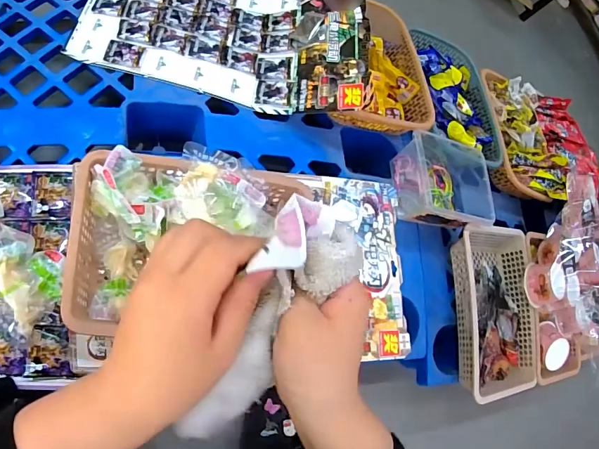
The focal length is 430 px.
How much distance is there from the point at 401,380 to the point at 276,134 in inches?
22.27

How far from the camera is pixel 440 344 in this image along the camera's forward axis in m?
0.850

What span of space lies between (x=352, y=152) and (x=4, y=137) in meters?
0.681

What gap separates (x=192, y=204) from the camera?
1.806ft

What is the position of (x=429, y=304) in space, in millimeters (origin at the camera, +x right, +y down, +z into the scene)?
(264, 142, 824)

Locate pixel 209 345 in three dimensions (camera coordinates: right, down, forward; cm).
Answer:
(-4.4, 6.1, 20.8)

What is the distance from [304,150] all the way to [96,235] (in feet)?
1.325

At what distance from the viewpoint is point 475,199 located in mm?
945

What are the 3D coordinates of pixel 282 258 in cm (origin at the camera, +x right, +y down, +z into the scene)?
(-0.9, 1.7, 22.3)

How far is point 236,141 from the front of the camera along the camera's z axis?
751 mm

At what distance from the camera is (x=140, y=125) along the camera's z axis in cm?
73.6

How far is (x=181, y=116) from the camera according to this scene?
0.744 metres

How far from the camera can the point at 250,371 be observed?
0.247 m

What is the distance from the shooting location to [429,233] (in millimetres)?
861

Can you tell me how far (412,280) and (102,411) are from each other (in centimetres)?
70.1

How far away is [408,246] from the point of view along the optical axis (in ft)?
2.714
